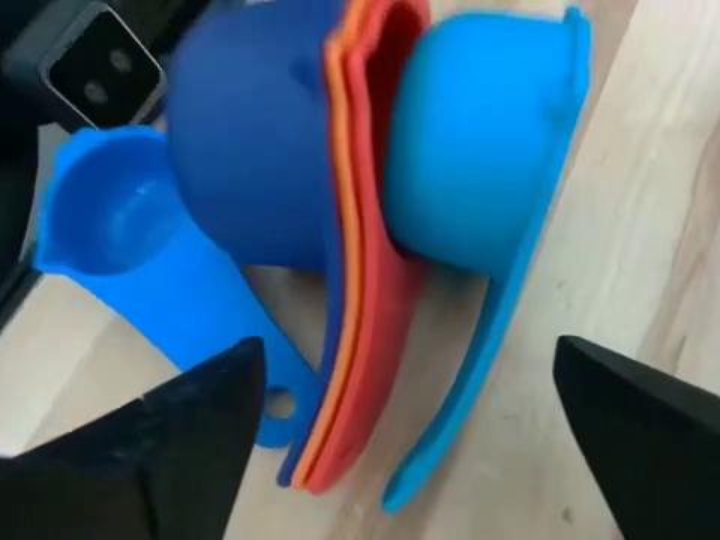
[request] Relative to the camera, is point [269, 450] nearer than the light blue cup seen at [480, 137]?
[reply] Nope.
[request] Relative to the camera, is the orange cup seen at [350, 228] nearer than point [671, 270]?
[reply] Yep.
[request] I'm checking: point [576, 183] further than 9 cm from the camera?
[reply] Yep.
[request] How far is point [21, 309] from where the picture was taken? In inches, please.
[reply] 8.2 in from the camera.
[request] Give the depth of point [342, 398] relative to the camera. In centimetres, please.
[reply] 12.4 cm or so.
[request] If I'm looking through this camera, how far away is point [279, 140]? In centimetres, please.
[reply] That's 11.4 cm.
